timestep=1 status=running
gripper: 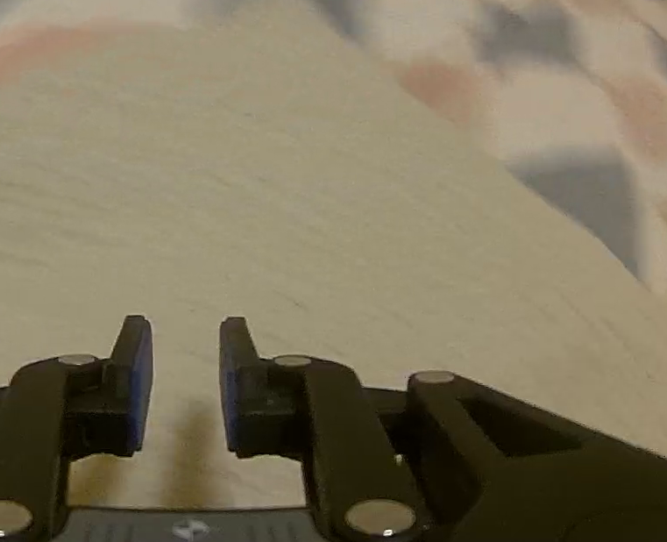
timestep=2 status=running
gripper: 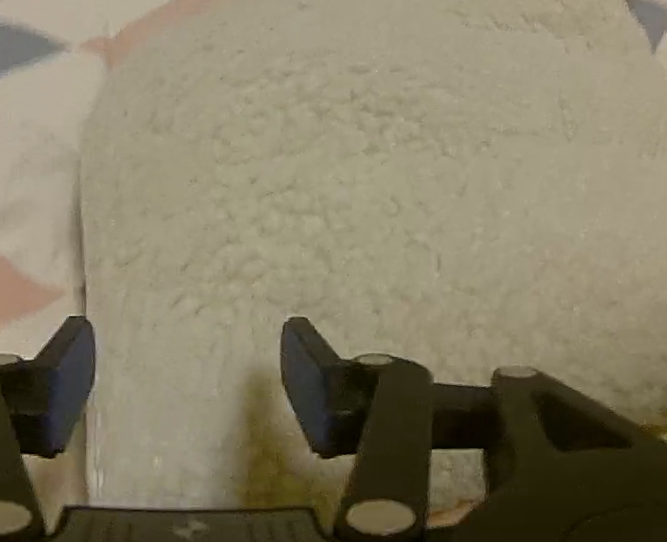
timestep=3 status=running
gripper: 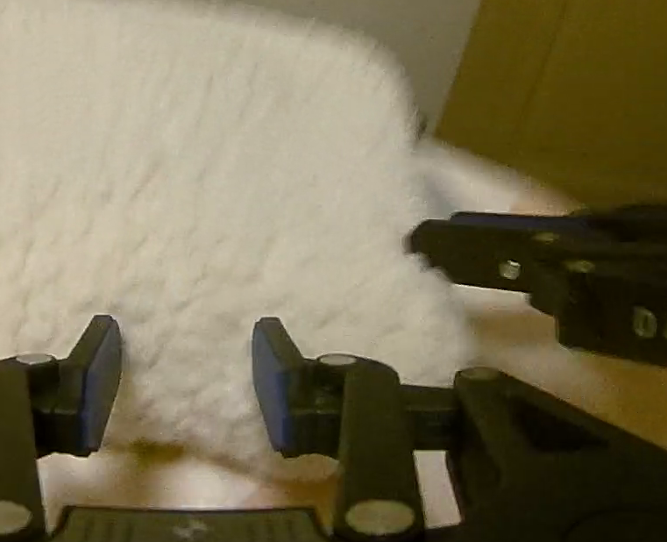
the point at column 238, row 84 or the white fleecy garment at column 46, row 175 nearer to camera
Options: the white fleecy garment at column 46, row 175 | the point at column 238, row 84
the white fleecy garment at column 46, row 175

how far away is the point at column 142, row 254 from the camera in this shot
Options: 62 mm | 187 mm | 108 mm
187 mm

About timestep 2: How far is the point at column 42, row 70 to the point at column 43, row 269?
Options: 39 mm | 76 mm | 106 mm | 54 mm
106 mm

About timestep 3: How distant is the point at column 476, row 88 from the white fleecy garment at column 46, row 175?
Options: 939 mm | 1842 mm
939 mm

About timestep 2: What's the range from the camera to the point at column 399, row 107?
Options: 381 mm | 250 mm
250 mm

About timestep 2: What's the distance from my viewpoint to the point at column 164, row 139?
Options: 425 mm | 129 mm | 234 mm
234 mm

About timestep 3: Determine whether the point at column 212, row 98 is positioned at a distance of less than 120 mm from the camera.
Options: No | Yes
No

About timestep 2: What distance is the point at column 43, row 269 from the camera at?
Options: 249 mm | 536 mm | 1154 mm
249 mm

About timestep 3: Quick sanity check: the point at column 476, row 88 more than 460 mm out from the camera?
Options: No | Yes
Yes

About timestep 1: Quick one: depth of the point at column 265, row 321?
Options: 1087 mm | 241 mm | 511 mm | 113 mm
241 mm

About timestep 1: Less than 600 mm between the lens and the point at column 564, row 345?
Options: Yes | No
Yes

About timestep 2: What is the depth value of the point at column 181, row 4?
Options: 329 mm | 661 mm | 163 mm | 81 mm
329 mm

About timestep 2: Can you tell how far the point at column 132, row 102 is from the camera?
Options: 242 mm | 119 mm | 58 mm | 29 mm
242 mm

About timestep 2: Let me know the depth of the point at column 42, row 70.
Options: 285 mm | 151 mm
285 mm

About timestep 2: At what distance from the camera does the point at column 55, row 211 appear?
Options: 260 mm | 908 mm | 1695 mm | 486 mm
260 mm

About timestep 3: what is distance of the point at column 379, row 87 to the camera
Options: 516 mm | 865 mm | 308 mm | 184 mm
308 mm

